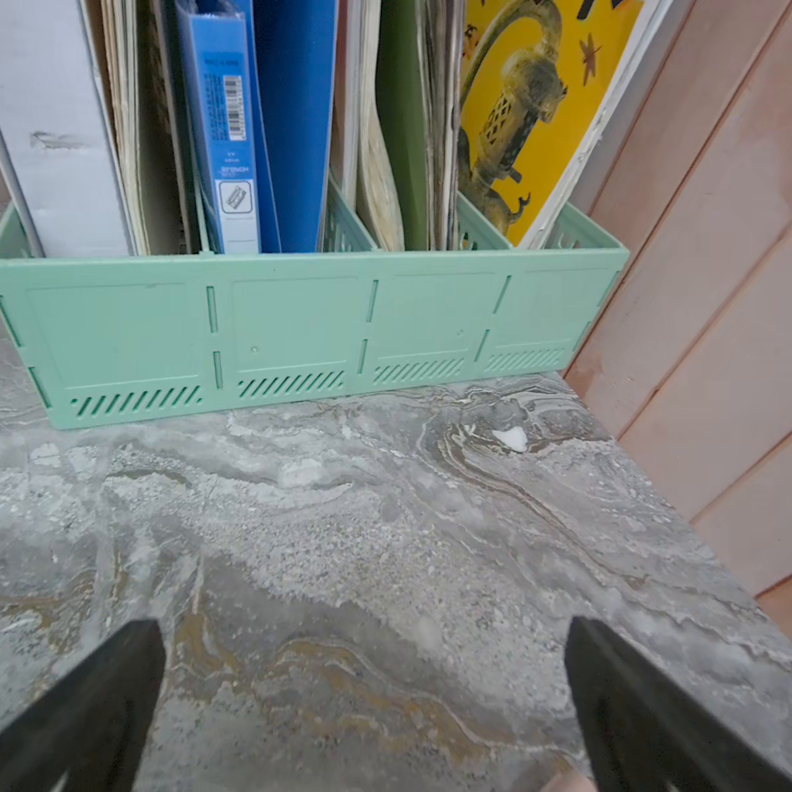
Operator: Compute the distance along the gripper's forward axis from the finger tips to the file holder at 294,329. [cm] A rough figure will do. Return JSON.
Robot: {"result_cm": 15}
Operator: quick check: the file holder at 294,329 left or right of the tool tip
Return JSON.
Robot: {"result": "left"}
